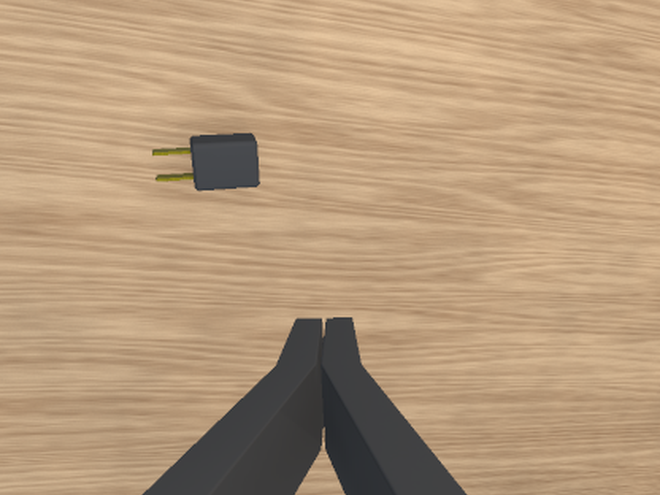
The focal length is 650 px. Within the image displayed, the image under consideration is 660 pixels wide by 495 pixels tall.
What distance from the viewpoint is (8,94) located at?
30.2cm

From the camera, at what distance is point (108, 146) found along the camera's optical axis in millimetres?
319

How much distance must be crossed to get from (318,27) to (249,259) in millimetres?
124

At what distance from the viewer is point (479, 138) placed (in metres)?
0.357

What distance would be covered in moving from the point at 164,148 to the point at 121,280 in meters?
0.074

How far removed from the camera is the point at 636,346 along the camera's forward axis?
0.444 meters

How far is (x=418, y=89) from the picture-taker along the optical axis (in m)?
0.339

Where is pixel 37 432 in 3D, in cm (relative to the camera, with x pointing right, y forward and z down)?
(-16.1, 37.2, 10.2)

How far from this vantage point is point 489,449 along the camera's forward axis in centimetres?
45.3

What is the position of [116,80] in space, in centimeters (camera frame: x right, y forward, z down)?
(-9.7, 30.8, -7.6)

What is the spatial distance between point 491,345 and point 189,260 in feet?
0.649

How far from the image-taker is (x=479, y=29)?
1.091 feet

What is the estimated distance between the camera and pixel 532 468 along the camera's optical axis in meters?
0.471
